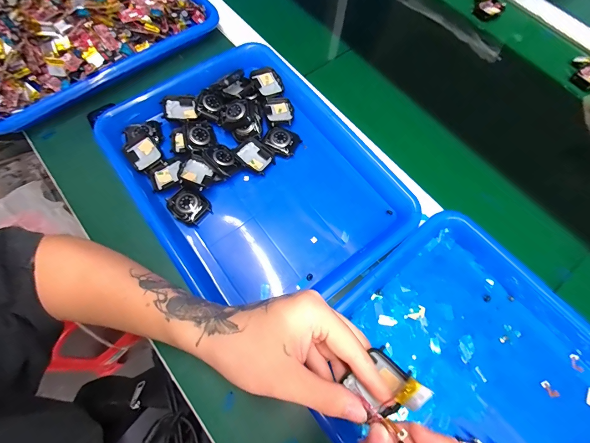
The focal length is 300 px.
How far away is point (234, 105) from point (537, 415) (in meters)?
0.45

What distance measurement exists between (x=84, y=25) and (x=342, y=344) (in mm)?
466

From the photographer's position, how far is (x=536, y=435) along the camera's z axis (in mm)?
277

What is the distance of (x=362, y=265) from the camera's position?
30.6 centimetres

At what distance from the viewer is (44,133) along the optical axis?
378 mm

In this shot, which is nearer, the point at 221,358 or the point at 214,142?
the point at 221,358

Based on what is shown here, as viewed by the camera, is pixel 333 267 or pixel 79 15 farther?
pixel 79 15

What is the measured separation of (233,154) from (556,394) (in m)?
0.41

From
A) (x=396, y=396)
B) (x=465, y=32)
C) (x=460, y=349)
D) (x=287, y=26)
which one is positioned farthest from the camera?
(x=287, y=26)

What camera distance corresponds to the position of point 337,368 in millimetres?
229

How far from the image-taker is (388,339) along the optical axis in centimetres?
29.9

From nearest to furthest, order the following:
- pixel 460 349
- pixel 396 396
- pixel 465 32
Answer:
pixel 396 396 → pixel 460 349 → pixel 465 32

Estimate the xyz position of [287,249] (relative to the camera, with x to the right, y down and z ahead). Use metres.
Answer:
(-0.008, 0.032, 0.335)

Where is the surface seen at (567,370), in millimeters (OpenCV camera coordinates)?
(269, 147, 298)

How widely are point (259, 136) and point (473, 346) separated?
0.33 m

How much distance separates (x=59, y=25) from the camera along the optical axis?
14.41 inches

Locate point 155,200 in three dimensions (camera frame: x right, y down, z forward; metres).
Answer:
(-0.162, -0.024, 0.348)

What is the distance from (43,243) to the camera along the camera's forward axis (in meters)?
0.28

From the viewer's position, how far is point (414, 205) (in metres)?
0.33

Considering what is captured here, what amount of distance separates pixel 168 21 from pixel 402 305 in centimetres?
47.7

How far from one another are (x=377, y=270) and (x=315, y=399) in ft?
0.48

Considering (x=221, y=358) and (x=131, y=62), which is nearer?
(x=221, y=358)

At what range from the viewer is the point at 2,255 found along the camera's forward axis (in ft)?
0.83
